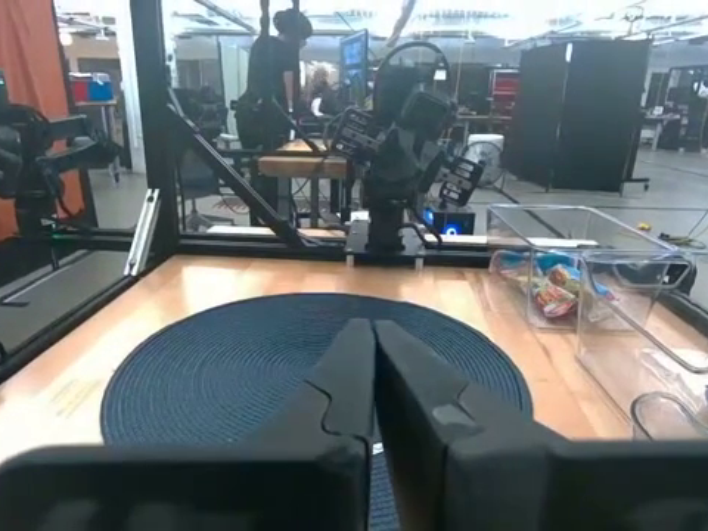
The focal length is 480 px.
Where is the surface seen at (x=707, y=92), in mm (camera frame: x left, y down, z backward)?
(-3416, -1679, -4704)

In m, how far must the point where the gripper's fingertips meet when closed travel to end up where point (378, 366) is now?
0.018

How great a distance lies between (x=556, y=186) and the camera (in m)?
4.863

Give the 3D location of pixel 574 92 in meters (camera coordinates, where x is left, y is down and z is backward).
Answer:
(-2.090, -1.648, -4.579)

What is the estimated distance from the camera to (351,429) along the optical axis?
0.196 feet

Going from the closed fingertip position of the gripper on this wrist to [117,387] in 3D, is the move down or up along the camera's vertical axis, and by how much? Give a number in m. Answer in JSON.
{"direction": "down", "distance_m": 0.091}

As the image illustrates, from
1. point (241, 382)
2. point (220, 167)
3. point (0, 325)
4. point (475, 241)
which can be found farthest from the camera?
point (0, 325)

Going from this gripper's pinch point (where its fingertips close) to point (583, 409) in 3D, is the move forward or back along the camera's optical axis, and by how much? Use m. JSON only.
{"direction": "forward", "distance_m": 0.306}

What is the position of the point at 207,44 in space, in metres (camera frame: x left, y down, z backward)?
(1.239, -1.857, -3.926)

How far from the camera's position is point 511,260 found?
2.356 feet

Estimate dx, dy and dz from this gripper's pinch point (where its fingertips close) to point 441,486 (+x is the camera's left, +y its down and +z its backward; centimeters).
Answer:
(-0.7, 1.3, 4.1)

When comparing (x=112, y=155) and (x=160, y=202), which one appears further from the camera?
(x=112, y=155)

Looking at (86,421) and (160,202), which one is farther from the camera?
(160,202)

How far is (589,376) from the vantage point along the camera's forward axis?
468 millimetres

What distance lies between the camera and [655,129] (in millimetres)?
4911

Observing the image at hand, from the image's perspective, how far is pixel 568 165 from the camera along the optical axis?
478.9 centimetres

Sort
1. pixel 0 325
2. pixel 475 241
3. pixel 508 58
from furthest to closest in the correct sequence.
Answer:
pixel 508 58, pixel 0 325, pixel 475 241

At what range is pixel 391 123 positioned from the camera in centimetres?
62.6

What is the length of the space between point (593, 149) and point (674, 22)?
1278 millimetres

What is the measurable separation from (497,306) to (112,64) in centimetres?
460.1

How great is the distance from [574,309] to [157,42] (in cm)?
66.9

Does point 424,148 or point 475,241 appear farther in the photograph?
point 475,241

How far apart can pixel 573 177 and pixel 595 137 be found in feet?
1.363

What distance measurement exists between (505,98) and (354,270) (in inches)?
176.63

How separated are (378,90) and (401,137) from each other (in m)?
0.099

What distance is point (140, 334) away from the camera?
20.33 inches

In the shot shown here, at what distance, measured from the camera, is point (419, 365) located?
8.2 cm
